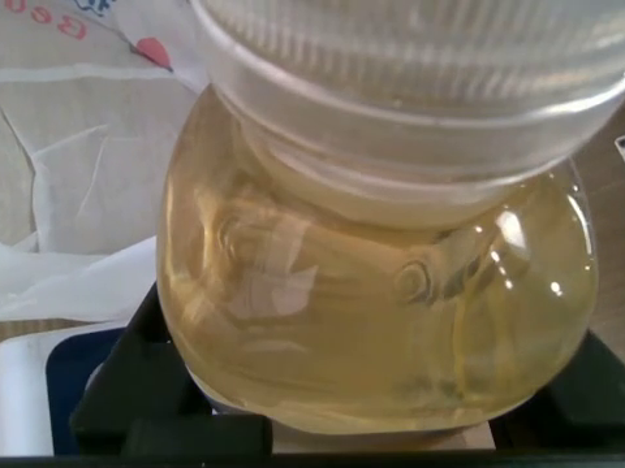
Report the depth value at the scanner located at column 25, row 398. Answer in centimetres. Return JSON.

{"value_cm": 13.5}

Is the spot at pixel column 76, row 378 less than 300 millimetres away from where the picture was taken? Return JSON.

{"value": true}

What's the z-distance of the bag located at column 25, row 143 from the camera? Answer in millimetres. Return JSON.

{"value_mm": 224}

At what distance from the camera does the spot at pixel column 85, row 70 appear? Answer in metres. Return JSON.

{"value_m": 0.264}

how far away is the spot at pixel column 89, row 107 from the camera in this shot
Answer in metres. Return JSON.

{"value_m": 0.257}

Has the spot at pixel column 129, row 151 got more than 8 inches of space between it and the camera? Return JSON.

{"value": true}

